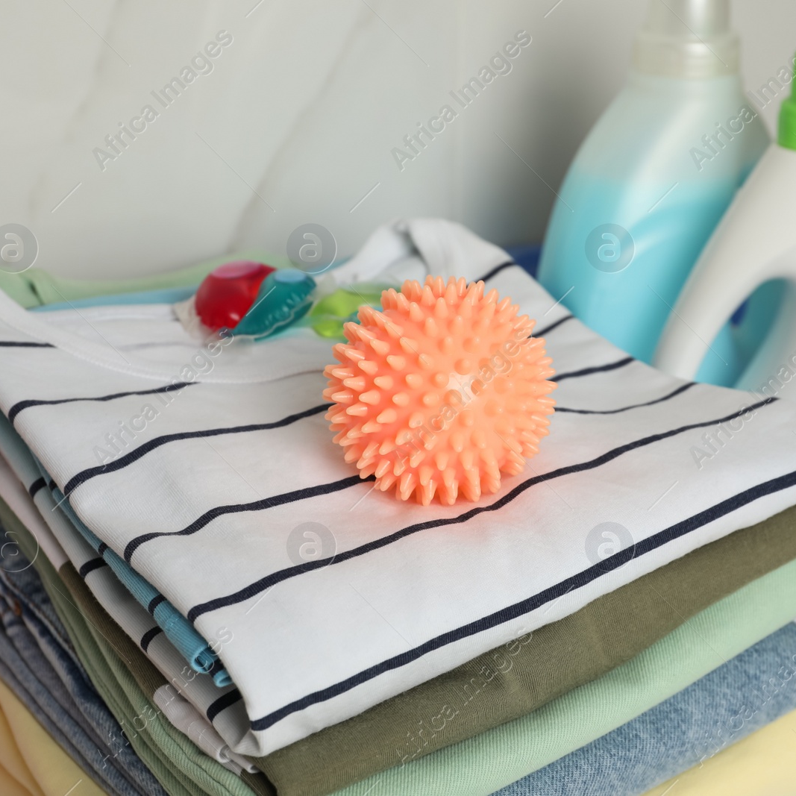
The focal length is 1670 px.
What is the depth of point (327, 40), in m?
0.821
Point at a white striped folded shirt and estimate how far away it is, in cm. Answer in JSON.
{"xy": [321, 527], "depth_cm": 60.0}
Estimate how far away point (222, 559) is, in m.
0.576
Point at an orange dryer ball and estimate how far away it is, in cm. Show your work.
Location: (441, 392)
Opposite edges: (341, 444), (541, 339)
Apparent size = sqrt((541 - 341)^2 + (444 - 339)^2) = 226 px
Real size ≈ 8.2 cm
Distance = focal length * real size / apparent size = 1670 * 8.2 / 226 = 60.6 cm
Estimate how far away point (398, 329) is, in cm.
60.4
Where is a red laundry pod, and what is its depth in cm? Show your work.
Location: (230, 292)
Opposite edges: (201, 321), (259, 262)
Apparent size = sqrt((259 - 201)^2 + (321 - 262)^2) = 83 px
Real size ≈ 3.6 cm
Distance = focal length * real size / apparent size = 1670 * 3.6 / 83 = 72.4 cm
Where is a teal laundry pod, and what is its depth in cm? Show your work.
Location: (279, 304)
Opposite edges: (244, 334), (309, 276)
Apparent size = sqrt((309 - 244)^2 + (334 - 276)^2) = 87 px
Real size ≈ 3.8 cm
Distance = focal length * real size / apparent size = 1670 * 3.8 / 87 = 72.9 cm
